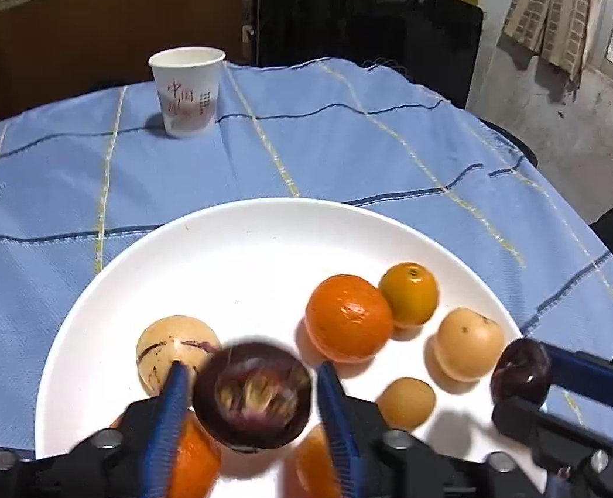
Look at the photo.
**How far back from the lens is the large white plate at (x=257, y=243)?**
around 22.1 cm

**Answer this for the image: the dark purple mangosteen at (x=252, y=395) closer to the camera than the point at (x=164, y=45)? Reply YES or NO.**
YES

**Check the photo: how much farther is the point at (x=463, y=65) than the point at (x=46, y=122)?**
around 109.0 cm

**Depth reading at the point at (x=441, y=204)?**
around 32.6 cm

